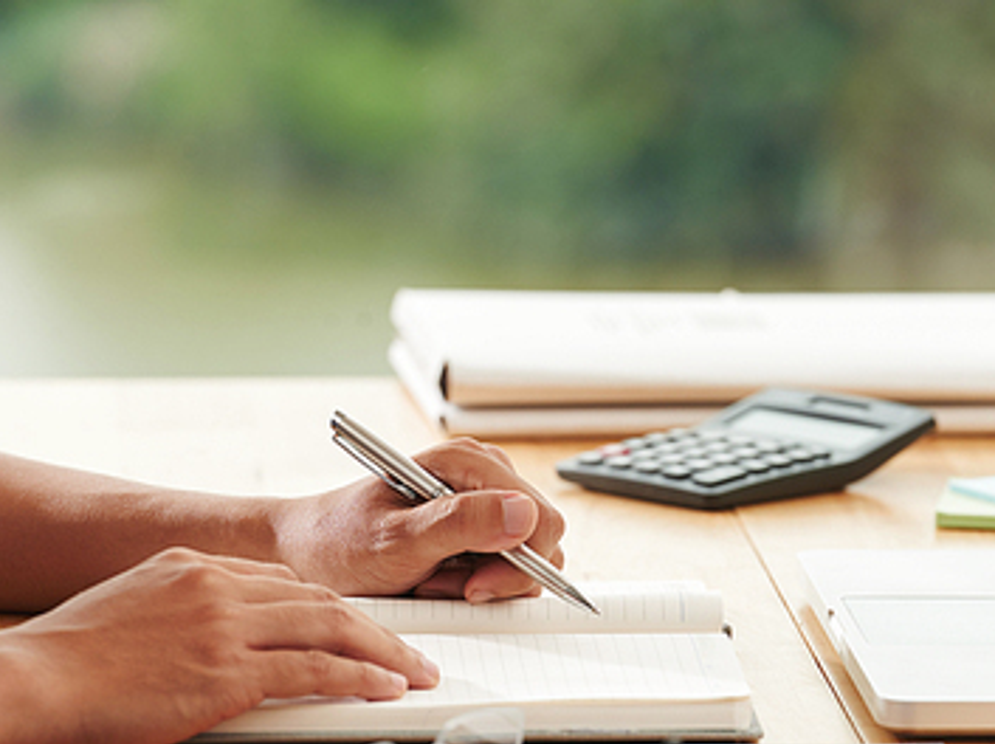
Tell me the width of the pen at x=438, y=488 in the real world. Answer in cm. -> 1.1 centimeters.
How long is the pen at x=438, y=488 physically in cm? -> 12.9 centimeters.
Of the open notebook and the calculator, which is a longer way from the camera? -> The calculator.
